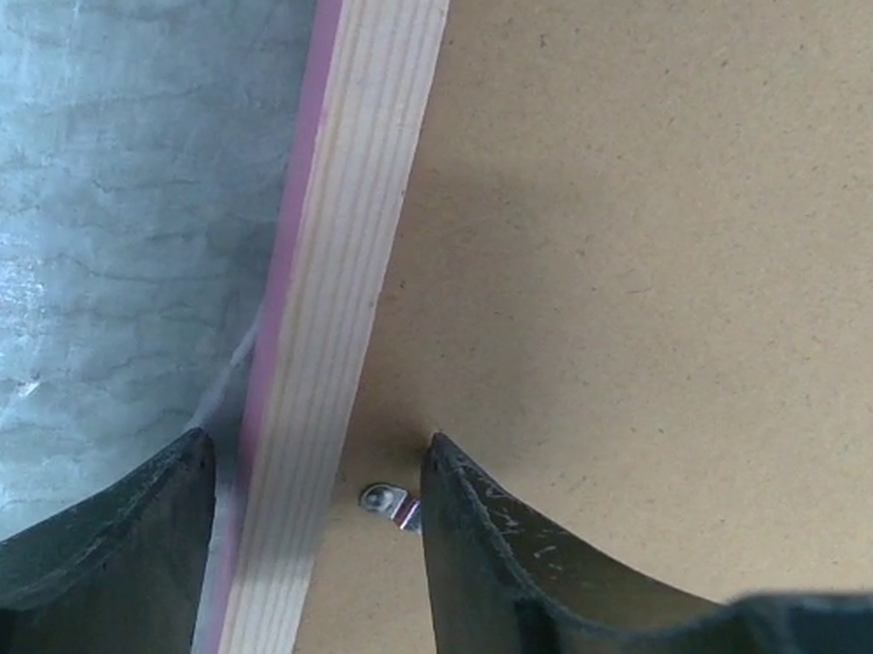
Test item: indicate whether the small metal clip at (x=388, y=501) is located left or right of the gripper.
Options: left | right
right
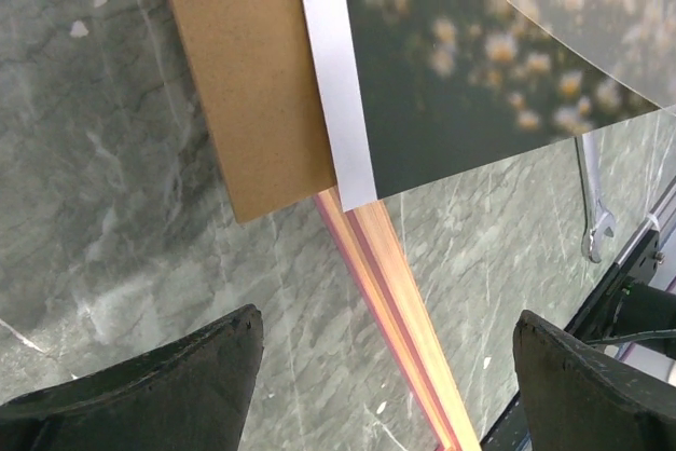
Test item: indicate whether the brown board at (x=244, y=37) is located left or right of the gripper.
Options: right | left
left
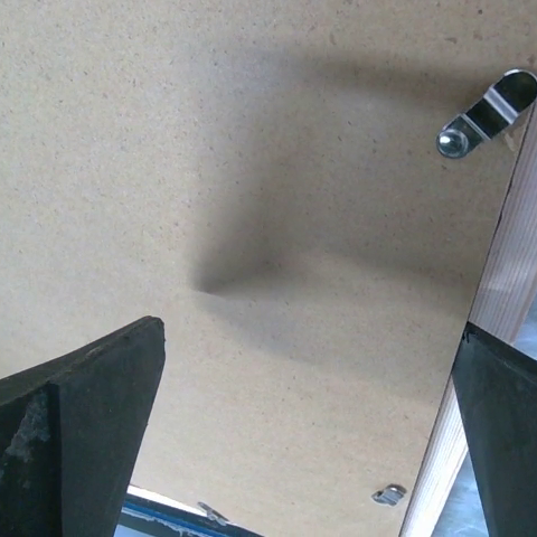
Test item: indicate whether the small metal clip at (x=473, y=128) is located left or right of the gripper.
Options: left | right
right
